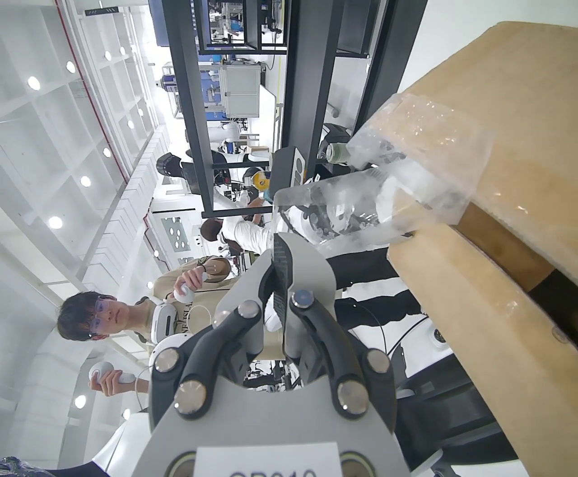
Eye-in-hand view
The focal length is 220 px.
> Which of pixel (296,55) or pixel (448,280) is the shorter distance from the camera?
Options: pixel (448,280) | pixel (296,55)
pixel (448,280)
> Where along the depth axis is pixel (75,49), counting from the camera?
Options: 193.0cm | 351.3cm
351.3cm
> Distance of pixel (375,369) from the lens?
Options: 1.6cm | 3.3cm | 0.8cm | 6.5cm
6.5cm
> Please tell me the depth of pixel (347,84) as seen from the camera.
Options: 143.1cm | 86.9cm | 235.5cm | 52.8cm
143.1cm
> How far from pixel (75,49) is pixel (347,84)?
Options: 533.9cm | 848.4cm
533.9cm
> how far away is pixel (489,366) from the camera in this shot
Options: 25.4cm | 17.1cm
17.1cm
